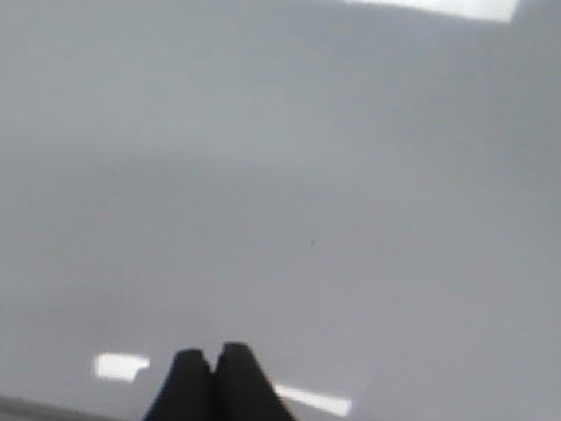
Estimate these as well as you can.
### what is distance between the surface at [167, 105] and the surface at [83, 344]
0.059m

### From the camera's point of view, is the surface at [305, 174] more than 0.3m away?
Nope

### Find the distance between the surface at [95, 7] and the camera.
0.164m

